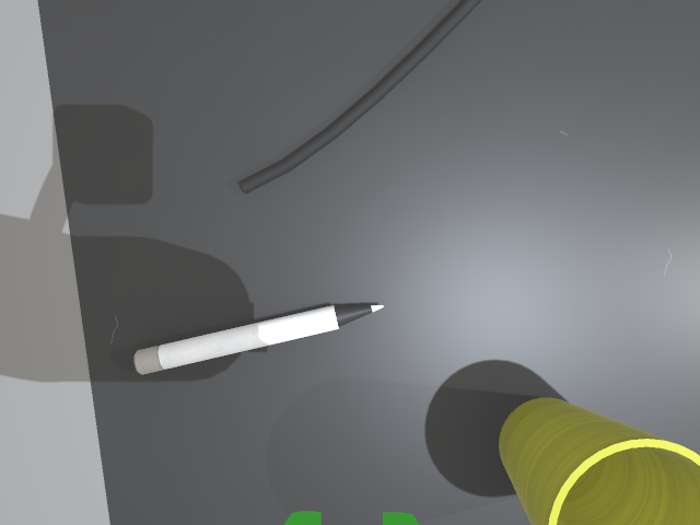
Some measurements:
The camera depth at the cup near x=610, y=487 is 25.2 centimeters.
distance from the marker near x=247, y=337 to the cup near x=610, y=487 is roughly 19.0 centimeters
Seen from the camera, the marker near x=247, y=337 lies at a depth of 25.6 centimeters.
The image puts point x=607, y=90 at a depth of 27.1 centimeters.
